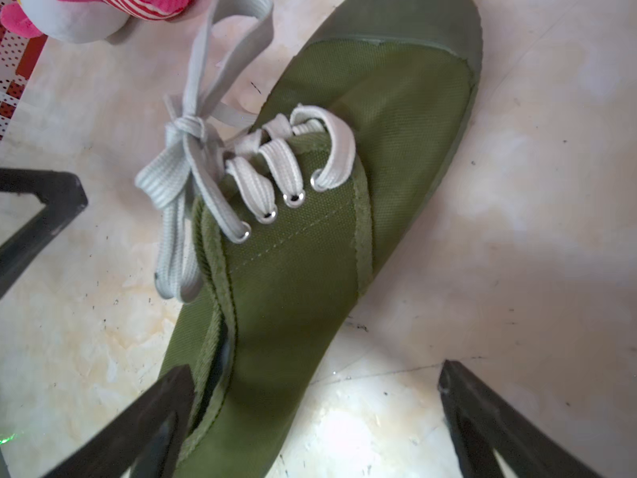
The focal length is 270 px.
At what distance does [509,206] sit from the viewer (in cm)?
13.1

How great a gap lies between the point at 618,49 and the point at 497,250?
101 millimetres

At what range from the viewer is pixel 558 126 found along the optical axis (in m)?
0.13

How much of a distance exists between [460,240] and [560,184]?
48 millimetres

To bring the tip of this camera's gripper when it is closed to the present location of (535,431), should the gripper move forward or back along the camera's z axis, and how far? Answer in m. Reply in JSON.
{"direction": "back", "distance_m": 0.029}

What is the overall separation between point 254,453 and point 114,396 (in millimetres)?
162

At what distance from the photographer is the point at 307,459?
147 millimetres

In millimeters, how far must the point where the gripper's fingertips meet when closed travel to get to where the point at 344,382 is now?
58

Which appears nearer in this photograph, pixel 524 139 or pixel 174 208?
pixel 174 208

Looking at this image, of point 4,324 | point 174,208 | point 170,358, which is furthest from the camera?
point 4,324

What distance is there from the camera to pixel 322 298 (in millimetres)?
112

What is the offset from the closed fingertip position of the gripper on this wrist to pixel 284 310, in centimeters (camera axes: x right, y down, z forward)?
(-1.2, -2.3, 1.1)

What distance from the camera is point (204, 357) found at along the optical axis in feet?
0.34

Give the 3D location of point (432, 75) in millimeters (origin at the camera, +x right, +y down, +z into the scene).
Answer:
(49, -66, 116)

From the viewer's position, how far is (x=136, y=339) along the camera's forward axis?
20.8cm

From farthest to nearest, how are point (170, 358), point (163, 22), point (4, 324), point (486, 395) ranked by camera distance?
point (4, 324)
point (163, 22)
point (170, 358)
point (486, 395)

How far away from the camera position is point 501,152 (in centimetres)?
13.6

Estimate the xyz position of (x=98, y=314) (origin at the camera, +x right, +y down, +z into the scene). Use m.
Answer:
(-0.191, 0.061, 0.229)

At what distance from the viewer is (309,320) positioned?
11.3 cm

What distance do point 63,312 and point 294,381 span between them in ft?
0.87

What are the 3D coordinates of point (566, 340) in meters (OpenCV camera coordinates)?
(0.105, 0.040, 0.117)

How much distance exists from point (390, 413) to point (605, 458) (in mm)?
81

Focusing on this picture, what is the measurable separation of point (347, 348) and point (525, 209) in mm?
109

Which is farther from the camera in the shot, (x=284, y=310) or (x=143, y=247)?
(x=143, y=247)

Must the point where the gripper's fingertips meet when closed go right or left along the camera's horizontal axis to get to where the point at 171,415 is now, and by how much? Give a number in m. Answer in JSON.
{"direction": "left", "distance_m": 0.045}

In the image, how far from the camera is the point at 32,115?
33.6 cm

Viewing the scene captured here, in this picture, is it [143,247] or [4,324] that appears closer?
[143,247]
